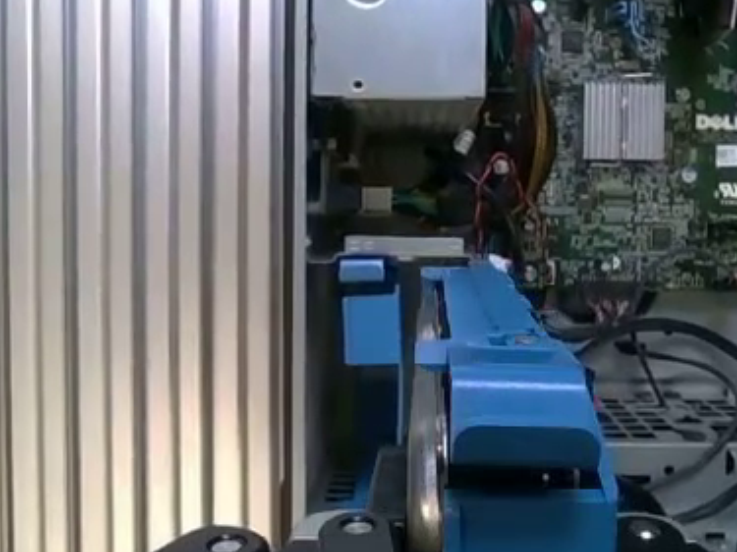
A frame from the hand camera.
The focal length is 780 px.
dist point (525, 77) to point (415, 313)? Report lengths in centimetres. about 12.6 cm
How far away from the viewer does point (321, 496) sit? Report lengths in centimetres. about 34.9 cm
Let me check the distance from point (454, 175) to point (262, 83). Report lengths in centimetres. about 12.4 cm
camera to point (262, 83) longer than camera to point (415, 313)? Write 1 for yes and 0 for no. 1
